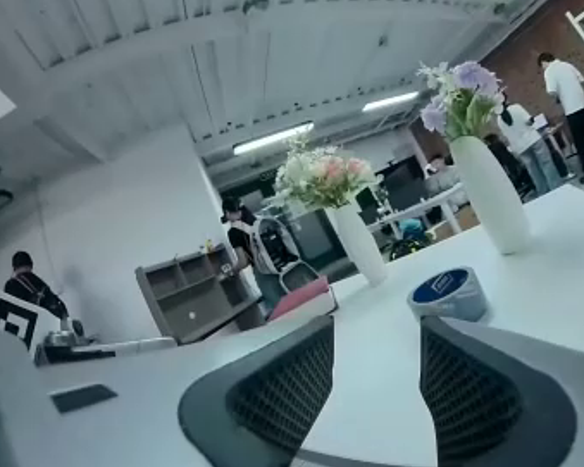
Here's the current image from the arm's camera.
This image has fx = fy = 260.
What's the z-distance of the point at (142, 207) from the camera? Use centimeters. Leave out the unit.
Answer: 283.3
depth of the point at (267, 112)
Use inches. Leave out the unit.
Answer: 142.8
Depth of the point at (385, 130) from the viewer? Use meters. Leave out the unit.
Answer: 4.602
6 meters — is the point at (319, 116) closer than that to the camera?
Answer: Yes.
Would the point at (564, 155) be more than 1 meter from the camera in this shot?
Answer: Yes.
